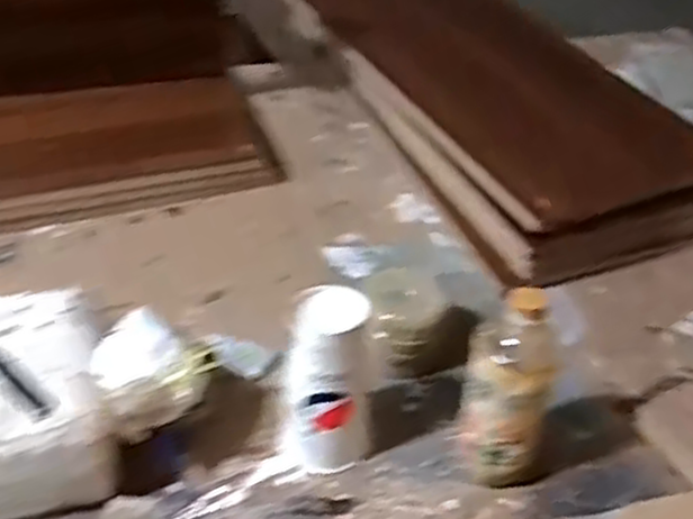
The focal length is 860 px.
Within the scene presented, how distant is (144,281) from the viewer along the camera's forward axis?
1.01 metres

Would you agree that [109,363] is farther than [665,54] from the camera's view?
No

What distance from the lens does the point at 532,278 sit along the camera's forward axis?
1.00 meters

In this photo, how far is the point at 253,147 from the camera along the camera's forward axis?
1.24 metres

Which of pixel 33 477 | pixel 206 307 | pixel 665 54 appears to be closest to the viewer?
pixel 33 477

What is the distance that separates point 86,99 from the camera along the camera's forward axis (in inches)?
53.47

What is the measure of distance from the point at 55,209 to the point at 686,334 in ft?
2.60

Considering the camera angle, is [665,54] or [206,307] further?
[665,54]

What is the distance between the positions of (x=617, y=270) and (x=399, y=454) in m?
0.36

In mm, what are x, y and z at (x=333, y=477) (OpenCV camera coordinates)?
(-12, 208, 814)

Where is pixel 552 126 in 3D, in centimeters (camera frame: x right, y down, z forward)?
(29.2, -18.8, 121.2)

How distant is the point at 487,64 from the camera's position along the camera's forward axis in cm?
130.3

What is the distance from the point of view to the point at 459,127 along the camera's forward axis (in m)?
1.31

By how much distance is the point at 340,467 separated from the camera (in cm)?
81.6

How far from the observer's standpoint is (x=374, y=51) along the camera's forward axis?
1479mm

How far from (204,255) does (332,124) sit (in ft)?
1.15

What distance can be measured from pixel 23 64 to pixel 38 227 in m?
0.40

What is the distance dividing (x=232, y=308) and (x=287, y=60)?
1.892 ft

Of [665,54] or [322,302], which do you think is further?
[665,54]

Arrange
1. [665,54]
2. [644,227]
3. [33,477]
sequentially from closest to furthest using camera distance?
[33,477], [644,227], [665,54]

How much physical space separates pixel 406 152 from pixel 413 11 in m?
0.38

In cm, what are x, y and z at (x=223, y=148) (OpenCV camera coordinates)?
(-17.7, -15.9, 125.3)

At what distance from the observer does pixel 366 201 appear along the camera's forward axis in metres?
1.16
